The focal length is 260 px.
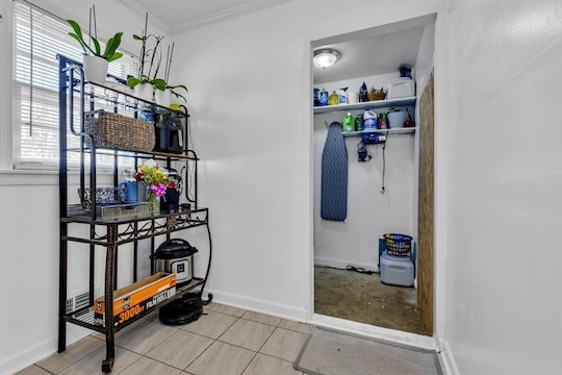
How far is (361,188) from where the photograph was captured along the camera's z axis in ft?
11.5

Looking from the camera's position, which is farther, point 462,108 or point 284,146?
point 284,146

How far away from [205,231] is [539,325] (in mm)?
2177

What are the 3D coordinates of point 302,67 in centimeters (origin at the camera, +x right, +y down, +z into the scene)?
(16, -95, 202)

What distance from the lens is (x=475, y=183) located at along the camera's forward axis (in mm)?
1207

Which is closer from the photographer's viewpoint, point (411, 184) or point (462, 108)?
point (462, 108)

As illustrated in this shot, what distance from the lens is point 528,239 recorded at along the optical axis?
2.61 ft

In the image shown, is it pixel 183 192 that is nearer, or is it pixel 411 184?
pixel 183 192

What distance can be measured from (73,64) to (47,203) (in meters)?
0.88

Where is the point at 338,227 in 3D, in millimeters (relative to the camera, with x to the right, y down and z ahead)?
(782, 544, 3637)

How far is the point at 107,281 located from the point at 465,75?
7.20 feet

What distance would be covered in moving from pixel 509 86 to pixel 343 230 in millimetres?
2876

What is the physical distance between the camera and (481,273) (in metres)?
1.13

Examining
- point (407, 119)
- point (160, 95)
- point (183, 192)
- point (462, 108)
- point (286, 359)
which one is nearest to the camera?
point (462, 108)

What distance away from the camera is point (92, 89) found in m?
1.73

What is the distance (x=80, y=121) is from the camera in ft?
4.96

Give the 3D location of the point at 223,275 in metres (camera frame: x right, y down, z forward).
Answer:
(-0.52, 0.78, 2.34)

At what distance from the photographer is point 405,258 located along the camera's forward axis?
9.87 feet

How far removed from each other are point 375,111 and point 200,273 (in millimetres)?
2755

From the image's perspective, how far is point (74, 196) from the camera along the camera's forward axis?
1.71m

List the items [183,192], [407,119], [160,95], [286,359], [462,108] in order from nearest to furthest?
[462,108]
[286,359]
[160,95]
[183,192]
[407,119]

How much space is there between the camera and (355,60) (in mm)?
2907

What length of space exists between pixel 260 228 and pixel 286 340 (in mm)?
821
